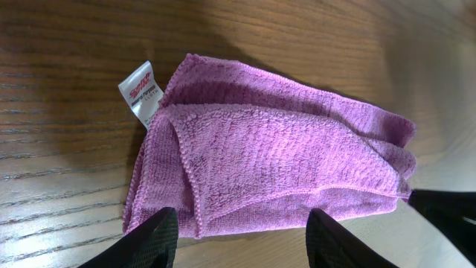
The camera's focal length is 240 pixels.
<question>Determine if the white tag is positioned left of the end effector.</question>
<answer>Yes</answer>
<question>How far must you still advance to be level with the white tag (mm)?</question>
<answer>Something like 64 mm.</answer>
<question>how far is the purple cloth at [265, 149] in front of gripper along the direction its pointing
(in mm)</question>
<answer>75 mm more.</answer>
<question>Give the lateral move that would center the gripper on the purple cloth. (in mm)</question>
<answer>Looks like 18 mm to the right.</answer>
